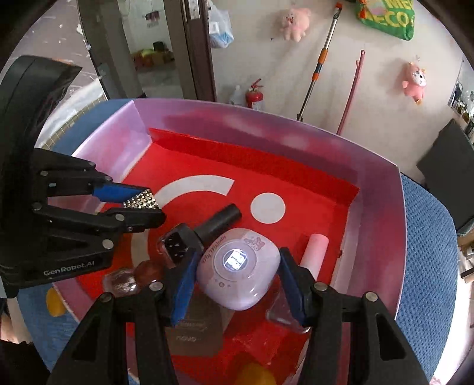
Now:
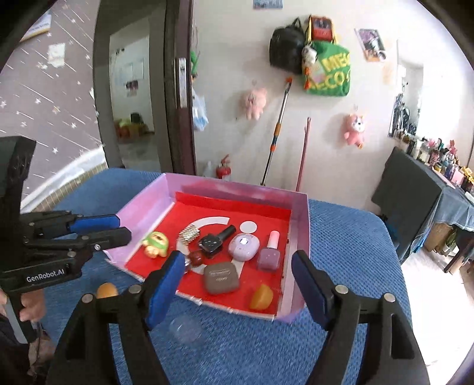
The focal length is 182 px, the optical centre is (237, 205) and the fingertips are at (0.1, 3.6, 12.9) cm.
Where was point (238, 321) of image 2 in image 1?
out of view
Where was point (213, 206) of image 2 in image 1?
[210, 155]
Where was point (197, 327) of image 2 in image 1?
out of view
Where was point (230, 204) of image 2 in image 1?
[241, 153]
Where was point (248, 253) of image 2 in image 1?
[248, 293]
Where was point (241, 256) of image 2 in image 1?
[225, 301]
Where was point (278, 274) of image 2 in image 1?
[302, 335]
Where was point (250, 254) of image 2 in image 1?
[254, 295]
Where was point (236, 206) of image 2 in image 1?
[251, 159]
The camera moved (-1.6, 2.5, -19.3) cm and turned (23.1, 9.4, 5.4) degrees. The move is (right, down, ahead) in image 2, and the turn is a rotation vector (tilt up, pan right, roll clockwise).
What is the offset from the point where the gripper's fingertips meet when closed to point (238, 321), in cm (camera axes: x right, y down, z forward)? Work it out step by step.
In image 1: out of view, so can't triangulate
Estimated depth ≈ 20.7 cm
Right of the camera ≈ 0.1 cm
Down from the camera ≈ 15.5 cm
Offset = (right, down, depth) - fingertips = (0.1, 15.5, 20.7) - (0.1, 3.6, 12.9) = (0.0, 11.9, 7.8) cm
Between the fingers? no
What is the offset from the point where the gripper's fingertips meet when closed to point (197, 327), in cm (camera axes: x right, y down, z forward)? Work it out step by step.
In image 1: out of view, so can't triangulate
Estimated depth ≈ 19.6 cm
Right of the camera ≈ -5.2 cm
Down from the camera ≈ 16.1 cm
Offset = (right, down, depth) - fingertips = (-5.2, 16.1, 19.6) - (0.1, 3.6, 12.9) = (-5.3, 12.5, 6.7) cm
Between the fingers? no
